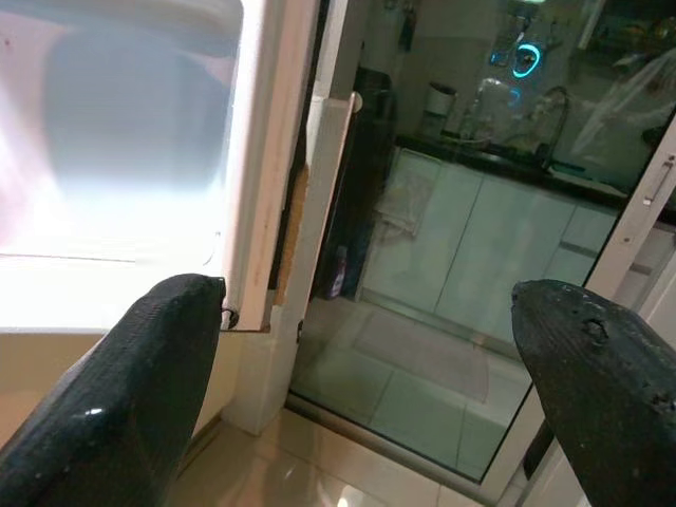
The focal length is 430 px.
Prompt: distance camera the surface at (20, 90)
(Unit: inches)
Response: 11.5 in

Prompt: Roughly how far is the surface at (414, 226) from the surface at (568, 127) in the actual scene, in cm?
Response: 42.9 cm

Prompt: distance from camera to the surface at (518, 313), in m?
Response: 0.095 m

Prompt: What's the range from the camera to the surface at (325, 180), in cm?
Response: 86.9 cm

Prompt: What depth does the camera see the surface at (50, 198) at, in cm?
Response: 32.3 cm

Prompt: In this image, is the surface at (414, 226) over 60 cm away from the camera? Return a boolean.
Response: True

